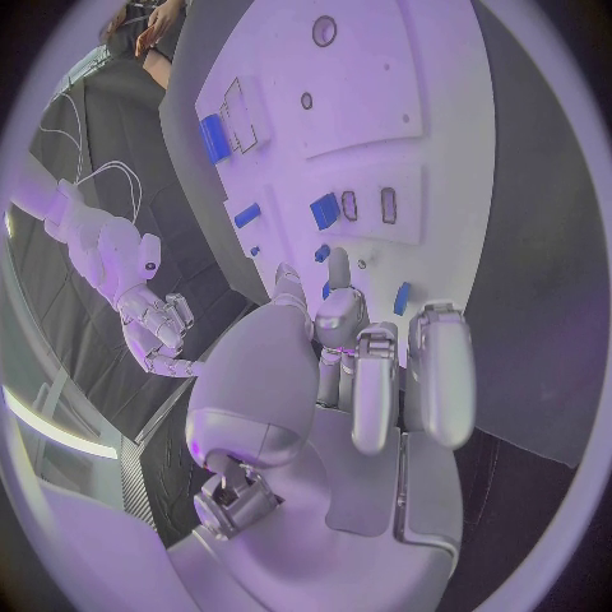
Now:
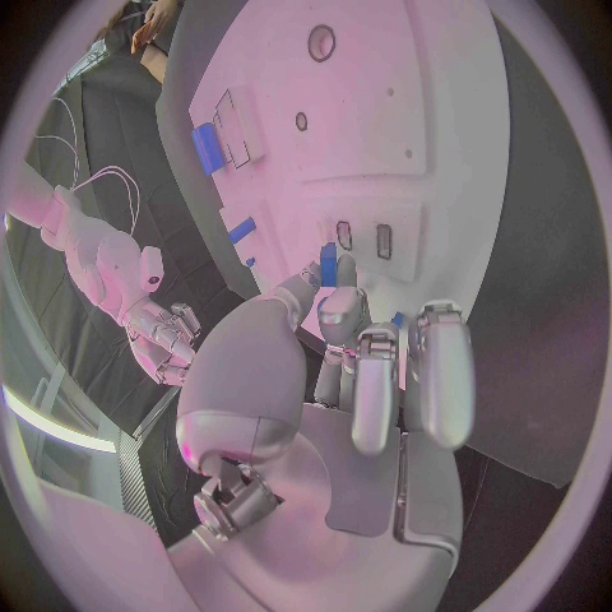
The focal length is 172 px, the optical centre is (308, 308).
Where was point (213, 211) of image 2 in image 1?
[217, 204]
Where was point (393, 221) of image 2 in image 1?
[396, 183]
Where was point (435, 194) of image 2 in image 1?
[433, 154]
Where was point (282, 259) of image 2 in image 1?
[287, 243]
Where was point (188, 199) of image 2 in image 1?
[191, 198]
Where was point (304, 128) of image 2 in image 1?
[309, 106]
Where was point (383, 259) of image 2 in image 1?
[388, 224]
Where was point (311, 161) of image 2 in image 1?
[316, 137]
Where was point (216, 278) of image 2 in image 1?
[218, 281]
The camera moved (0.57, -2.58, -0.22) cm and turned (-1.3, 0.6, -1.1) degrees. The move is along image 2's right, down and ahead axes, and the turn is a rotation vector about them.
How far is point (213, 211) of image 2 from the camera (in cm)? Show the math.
In image 1: (217, 204)
Lens distortion: too large to triangulate
Depth by eye ~ 34.9 cm
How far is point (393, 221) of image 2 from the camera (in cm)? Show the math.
In image 1: (396, 183)
Lens distortion: too large to triangulate
Depth by eye ~ 10.6 cm
